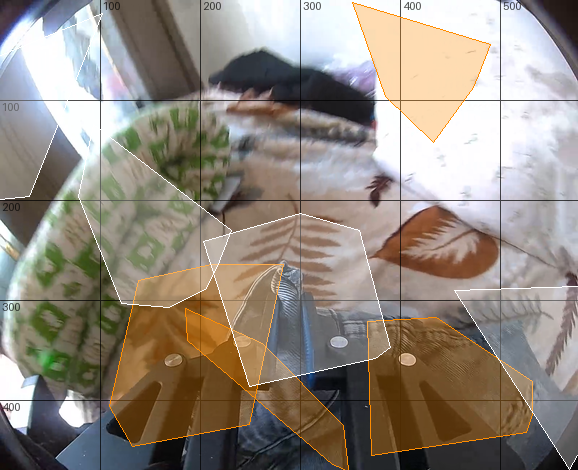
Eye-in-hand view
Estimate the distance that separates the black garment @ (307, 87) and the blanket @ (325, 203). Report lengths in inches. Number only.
8.1
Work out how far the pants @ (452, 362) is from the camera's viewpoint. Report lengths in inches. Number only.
4.6
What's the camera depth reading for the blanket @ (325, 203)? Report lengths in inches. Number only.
10.7
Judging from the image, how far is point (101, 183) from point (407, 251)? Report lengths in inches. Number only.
12.7
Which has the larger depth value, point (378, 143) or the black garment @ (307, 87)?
black garment @ (307, 87)
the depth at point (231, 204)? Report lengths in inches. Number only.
11.9
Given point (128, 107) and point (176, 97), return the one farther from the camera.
point (176, 97)
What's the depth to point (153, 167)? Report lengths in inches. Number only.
8.0
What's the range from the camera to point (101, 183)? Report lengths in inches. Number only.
6.1
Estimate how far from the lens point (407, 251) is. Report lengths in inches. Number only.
8.4
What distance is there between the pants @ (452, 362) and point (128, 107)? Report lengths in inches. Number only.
41.2
